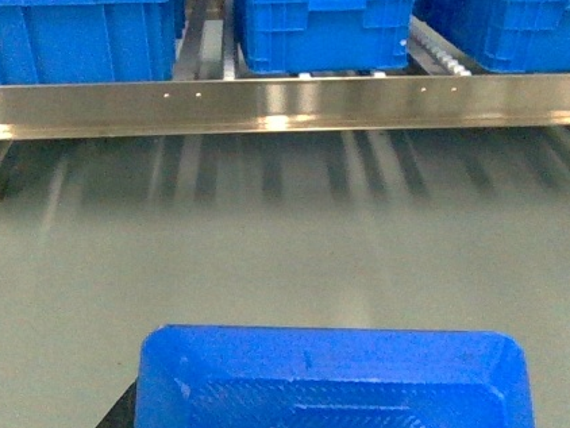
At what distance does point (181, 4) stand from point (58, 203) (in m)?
0.56

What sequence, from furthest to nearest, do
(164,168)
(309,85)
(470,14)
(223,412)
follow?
(164,168) > (470,14) > (309,85) > (223,412)

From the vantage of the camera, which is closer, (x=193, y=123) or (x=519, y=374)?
(x=519, y=374)

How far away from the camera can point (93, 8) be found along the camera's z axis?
2.975 ft

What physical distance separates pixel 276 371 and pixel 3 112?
42.10 inches

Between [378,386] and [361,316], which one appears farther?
[361,316]

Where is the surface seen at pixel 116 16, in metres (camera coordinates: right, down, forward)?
(-0.281, -0.329, 0.917)

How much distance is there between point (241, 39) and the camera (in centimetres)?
119.1

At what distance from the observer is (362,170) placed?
1431 millimetres

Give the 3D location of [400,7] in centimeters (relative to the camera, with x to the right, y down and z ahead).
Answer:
(21.3, -38.2, 104.4)

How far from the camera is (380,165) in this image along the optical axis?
144.9 cm

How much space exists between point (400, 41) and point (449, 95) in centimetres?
14.3

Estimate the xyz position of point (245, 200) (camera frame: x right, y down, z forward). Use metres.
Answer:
(-0.097, -0.030, 1.324)

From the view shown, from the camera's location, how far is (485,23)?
1.11m

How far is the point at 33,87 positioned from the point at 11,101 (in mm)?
53

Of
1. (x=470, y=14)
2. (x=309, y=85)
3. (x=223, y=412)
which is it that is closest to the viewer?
(x=223, y=412)

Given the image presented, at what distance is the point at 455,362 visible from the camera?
0.07m

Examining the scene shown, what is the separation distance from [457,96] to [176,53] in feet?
1.78

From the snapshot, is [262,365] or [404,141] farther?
[404,141]

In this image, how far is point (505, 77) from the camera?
1.03m

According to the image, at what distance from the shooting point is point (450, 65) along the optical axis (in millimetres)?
1176

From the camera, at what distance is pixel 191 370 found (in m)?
0.06

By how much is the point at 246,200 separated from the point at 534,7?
2.317ft
